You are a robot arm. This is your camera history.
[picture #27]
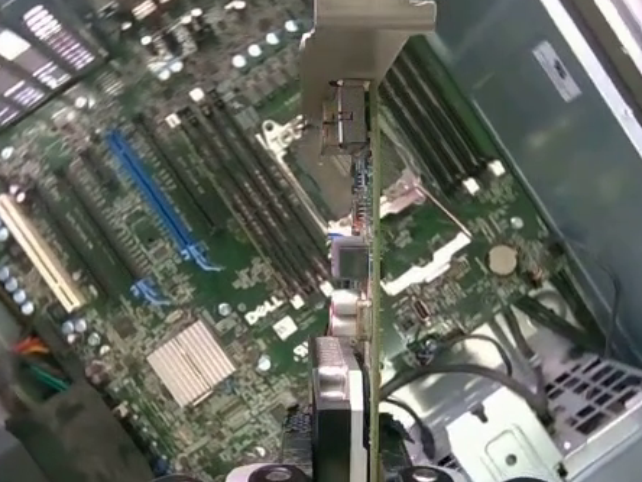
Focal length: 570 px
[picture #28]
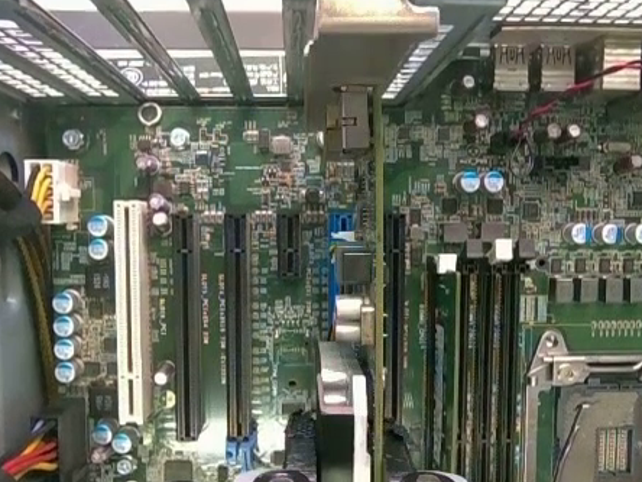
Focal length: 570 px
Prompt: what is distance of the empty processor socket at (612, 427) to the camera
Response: 0.236 metres

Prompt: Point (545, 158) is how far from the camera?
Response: 0.221 metres

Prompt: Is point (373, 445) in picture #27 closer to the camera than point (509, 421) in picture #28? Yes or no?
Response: Yes

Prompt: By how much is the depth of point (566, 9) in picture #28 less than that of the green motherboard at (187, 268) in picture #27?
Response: 0.194 metres

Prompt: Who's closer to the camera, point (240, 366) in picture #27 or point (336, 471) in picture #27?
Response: Point (336, 471) in picture #27

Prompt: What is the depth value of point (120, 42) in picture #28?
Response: 0.151 metres

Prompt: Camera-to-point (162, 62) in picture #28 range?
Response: 0.171 metres

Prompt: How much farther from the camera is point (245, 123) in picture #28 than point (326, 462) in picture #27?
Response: 0.100 metres

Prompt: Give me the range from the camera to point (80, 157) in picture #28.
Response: 0.224 metres

